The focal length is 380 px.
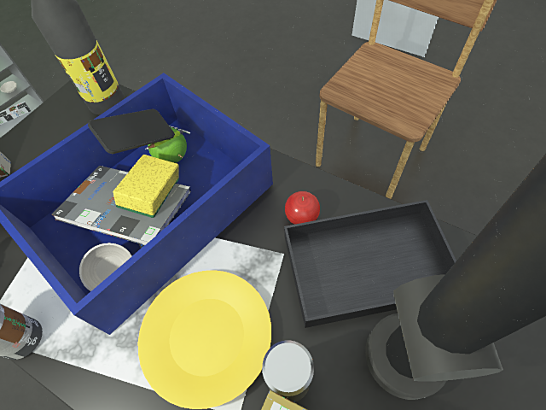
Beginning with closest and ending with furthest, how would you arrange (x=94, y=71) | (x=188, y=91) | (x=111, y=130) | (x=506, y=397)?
(x=506, y=397)
(x=111, y=130)
(x=188, y=91)
(x=94, y=71)

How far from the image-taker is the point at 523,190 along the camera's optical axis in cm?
21.1

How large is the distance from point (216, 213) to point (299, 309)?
21.8 centimetres

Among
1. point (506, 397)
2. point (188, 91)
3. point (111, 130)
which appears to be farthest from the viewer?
point (188, 91)

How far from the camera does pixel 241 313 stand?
62.9 cm

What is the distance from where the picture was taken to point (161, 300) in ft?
2.085

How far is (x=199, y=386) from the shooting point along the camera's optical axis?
0.571 meters

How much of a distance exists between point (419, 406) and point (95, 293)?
49.8cm

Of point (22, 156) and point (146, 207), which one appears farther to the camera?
point (22, 156)

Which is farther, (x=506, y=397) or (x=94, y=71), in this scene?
(x=94, y=71)

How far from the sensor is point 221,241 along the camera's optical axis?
2.319ft

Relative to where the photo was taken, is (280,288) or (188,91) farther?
(188,91)

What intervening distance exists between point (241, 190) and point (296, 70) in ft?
5.837

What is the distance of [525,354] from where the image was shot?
0.585 metres

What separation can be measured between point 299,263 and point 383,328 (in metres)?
0.176

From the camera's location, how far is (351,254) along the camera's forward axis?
0.681 metres

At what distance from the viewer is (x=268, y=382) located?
1.544 ft

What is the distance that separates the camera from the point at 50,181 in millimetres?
713

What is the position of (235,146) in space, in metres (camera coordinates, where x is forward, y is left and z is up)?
(0.743, 0.073, 0.115)

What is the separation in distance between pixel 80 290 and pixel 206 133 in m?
0.387

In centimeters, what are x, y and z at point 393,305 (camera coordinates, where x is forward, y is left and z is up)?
(60.1, -19.2, -16.0)

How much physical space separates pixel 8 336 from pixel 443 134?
197.7 cm

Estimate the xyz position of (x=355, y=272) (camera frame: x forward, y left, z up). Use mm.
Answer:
(663, -145, -118)
